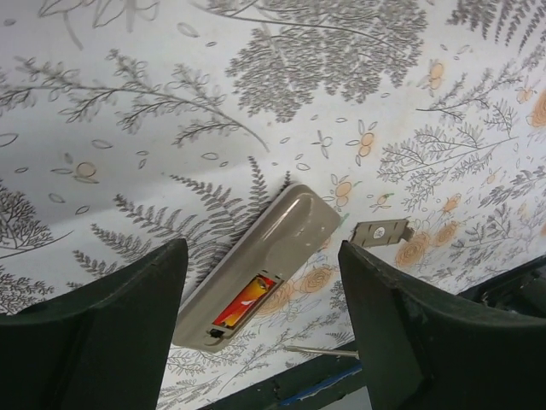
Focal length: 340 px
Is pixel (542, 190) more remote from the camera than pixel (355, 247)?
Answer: Yes.
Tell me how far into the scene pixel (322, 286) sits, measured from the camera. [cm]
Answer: Maybe 27.8 cm.
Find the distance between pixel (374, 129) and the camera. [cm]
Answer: Its depth is about 21.4 cm.
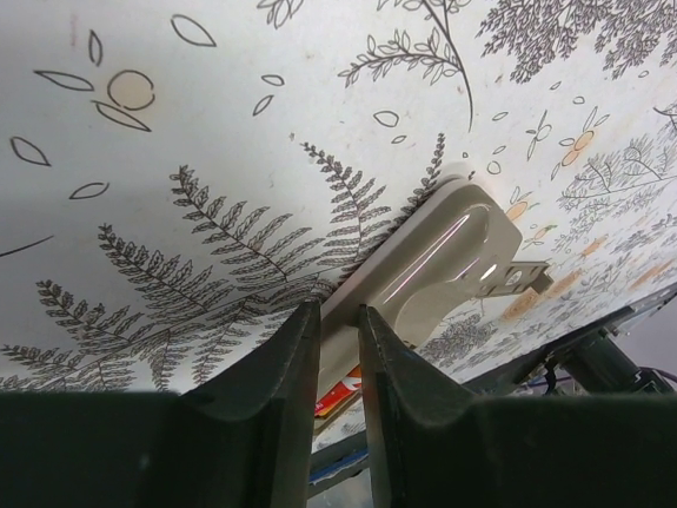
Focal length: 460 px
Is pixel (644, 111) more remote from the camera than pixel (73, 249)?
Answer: Yes.
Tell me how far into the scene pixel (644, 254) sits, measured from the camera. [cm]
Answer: Maybe 38.6 cm.
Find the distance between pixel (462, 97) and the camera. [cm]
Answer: Its depth is about 12.1 cm.
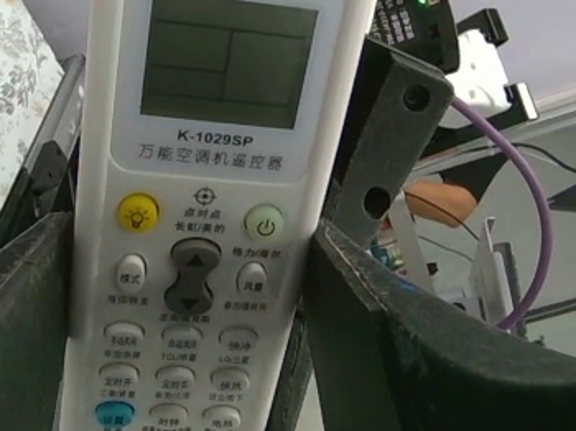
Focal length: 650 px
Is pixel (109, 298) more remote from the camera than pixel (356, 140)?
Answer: No.
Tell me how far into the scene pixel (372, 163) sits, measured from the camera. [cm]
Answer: Maybe 19.0 cm.
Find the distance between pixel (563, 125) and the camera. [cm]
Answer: Its depth is about 87.4 cm.
